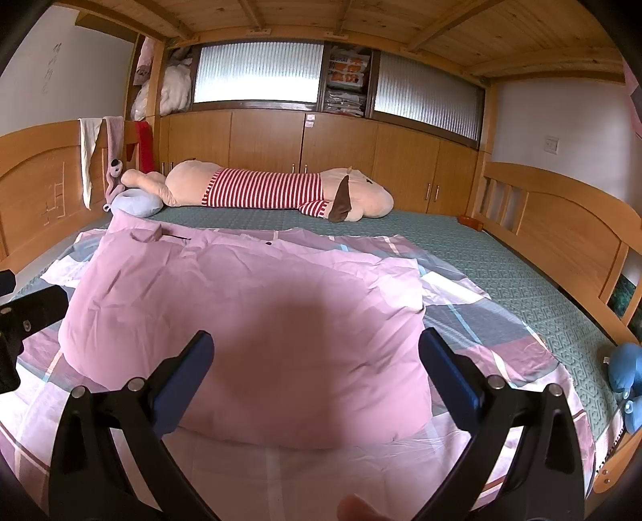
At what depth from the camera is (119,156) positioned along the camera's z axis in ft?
2.440

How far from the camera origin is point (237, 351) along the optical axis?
23.0 cm

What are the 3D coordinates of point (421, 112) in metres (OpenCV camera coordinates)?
(0.578, -0.825, 1.100)

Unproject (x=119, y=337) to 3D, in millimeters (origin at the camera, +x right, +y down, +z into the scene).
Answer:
(-231, 90, 207)

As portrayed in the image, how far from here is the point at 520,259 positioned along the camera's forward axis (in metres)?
0.864

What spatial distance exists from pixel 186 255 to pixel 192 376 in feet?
0.938

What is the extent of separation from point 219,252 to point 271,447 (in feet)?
0.874

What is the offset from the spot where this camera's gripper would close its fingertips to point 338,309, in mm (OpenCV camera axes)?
(24, 23, 162)

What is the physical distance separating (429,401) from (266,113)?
127.2cm

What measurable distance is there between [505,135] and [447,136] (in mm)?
367

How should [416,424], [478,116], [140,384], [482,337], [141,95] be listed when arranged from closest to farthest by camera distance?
[140,384]
[416,424]
[482,337]
[141,95]
[478,116]

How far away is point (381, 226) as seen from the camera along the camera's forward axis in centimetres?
98.8

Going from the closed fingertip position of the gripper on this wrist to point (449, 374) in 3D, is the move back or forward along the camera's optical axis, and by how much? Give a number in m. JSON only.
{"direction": "back", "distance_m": 0.056}

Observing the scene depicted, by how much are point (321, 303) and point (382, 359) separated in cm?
10.0

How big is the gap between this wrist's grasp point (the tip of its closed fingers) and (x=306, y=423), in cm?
13.6

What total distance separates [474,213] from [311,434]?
151.9 centimetres

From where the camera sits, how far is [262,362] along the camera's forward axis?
228 mm

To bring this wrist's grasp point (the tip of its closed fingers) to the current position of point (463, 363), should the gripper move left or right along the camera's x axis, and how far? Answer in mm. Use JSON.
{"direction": "right", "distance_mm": 53}

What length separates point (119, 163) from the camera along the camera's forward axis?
0.719 m

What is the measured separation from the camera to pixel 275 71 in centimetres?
100.1

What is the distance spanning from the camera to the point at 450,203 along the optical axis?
1.307 m

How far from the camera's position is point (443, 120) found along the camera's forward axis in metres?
1.118

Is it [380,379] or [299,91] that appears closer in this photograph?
[380,379]

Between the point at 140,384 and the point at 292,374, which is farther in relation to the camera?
the point at 292,374

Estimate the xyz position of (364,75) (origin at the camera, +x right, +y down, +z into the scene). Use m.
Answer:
(0.289, -1.129, 1.172)

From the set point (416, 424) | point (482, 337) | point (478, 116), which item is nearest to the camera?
point (416, 424)

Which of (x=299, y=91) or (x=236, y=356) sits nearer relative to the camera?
(x=236, y=356)
